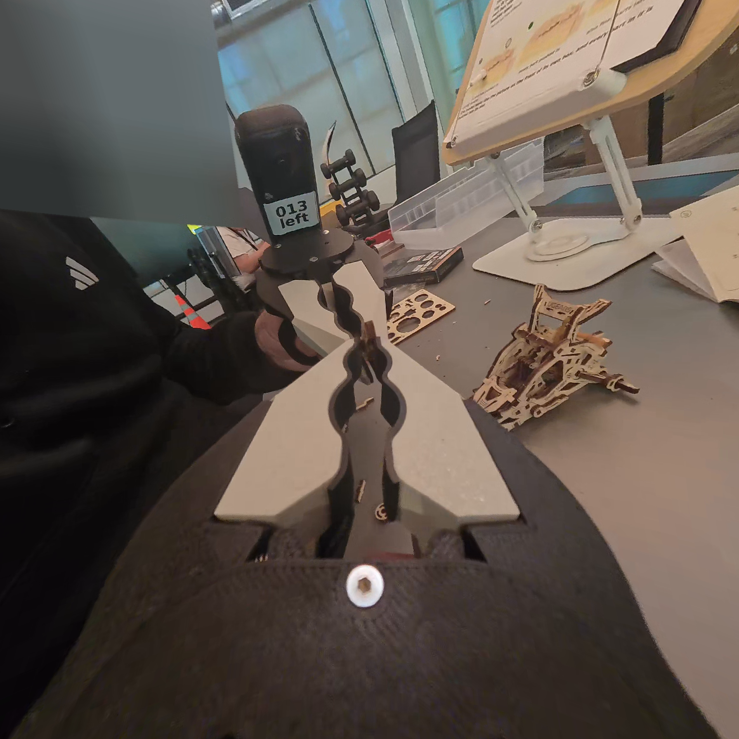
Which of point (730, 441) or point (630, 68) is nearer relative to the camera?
point (730, 441)

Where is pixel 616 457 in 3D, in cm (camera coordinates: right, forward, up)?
(14.8, 18.8, -5.2)

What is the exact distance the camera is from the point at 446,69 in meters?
4.395

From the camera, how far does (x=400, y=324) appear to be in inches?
18.14

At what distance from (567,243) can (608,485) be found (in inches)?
14.06

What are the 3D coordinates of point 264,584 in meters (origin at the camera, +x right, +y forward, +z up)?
(-0.017, 0.049, -0.034)

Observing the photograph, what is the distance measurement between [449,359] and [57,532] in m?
0.331

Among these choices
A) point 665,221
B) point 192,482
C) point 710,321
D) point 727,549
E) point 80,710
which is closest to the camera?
point 80,710

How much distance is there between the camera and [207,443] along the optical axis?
29.5 cm

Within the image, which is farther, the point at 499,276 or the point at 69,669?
the point at 499,276

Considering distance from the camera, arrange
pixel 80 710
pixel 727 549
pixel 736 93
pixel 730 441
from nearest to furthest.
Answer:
pixel 80 710 < pixel 727 549 < pixel 730 441 < pixel 736 93

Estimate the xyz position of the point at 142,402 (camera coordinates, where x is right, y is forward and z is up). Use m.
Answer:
(-0.200, 0.275, -0.029)

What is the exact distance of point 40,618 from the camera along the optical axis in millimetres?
171

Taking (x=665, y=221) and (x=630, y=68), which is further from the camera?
(x=665, y=221)

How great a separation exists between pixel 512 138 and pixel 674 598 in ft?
1.385

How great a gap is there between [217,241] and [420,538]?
2.090 m

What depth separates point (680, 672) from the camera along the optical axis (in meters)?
0.118

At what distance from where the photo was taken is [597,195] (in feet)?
1.763

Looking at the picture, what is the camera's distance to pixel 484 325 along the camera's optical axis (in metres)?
0.365

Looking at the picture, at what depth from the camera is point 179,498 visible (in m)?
0.066

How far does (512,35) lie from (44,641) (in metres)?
0.685

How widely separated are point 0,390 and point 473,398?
0.308 metres

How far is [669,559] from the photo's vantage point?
14.3 cm
